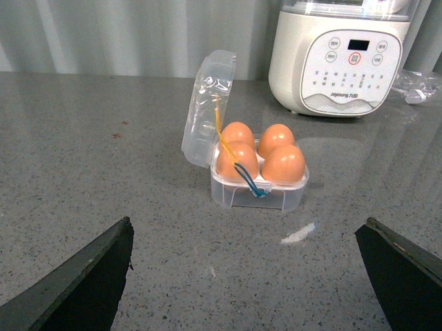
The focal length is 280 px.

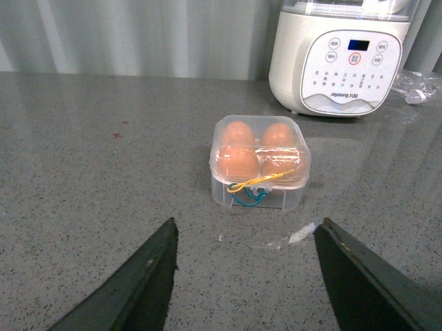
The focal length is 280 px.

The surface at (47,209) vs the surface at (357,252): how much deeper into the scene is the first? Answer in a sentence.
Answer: It's 0.187 m deeper.
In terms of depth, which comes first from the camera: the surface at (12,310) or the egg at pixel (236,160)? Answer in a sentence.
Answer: The nearer one is the surface at (12,310).
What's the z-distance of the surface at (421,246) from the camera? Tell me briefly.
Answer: Maybe 0.246 m.
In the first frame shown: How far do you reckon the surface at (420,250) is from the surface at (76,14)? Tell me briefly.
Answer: Close to 0.751 m.
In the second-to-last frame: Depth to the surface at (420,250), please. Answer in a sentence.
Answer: That's 0.080 m.
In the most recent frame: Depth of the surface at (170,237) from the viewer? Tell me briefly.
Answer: 0.089 m or so.
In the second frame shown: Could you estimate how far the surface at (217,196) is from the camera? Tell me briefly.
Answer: 0.281 m, roughly.
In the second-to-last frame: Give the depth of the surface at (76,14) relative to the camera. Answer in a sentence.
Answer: That's 0.609 m.
